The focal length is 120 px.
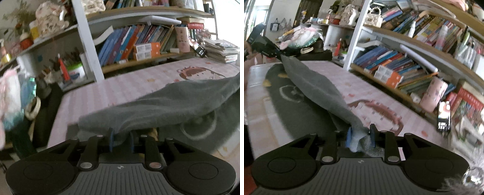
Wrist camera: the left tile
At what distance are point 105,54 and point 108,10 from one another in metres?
0.237

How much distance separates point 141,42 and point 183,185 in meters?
0.674

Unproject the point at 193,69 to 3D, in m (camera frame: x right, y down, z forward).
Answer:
(0.350, -0.139, 0.474)

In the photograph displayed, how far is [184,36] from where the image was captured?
55.6cm

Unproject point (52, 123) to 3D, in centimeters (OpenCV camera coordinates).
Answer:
(-24.1, 9.1, 36.2)

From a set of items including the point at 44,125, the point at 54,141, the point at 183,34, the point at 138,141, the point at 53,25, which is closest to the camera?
the point at 138,141

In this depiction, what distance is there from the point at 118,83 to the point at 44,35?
16.23 inches

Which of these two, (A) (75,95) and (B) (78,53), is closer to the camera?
(A) (75,95)

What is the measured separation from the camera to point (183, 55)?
0.633 metres

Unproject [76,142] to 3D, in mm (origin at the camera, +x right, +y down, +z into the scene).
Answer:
(-35, 36, 85)

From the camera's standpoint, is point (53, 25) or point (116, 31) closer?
point (53, 25)

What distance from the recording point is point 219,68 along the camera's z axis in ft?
1.416

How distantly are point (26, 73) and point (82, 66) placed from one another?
29.6 centimetres

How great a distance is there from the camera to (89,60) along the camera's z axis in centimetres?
52.6

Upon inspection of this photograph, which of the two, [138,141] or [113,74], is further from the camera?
[113,74]

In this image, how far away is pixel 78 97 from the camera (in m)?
0.471

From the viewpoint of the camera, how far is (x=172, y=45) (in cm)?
64.2

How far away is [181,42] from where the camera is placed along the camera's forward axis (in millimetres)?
583

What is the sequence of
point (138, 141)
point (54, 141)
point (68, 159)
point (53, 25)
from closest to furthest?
point (68, 159) < point (138, 141) < point (54, 141) < point (53, 25)

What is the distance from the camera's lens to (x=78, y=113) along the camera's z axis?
0.368 m

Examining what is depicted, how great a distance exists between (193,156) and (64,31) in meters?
0.631

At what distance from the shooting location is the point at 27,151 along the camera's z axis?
10.14 inches

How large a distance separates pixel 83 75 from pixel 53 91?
7.37 inches
